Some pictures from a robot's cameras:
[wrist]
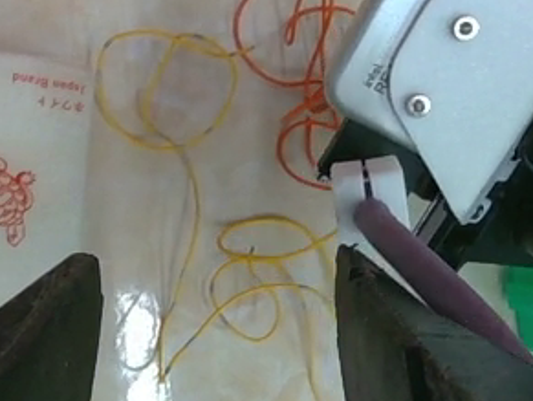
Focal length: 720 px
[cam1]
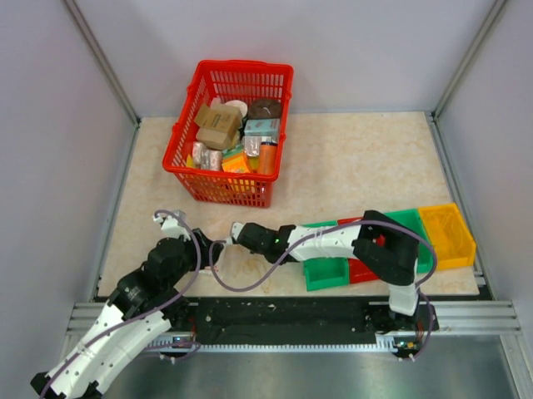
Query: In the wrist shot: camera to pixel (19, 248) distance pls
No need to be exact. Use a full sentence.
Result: The distance between the lens and pixel (19, 248) is 22 centimeters.
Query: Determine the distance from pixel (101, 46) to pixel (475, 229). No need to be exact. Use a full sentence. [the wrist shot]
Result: Measured point to point, pixel (101, 46) and pixel (475, 229) are 15 centimeters apart.
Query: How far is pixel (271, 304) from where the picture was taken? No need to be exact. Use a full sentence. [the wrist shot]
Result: Pixel (271, 304) is at a depth of 30 centimeters.
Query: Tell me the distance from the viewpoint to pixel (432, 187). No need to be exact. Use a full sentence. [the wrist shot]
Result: The distance from the camera to pixel (432, 187) comes out to 17 centimeters.
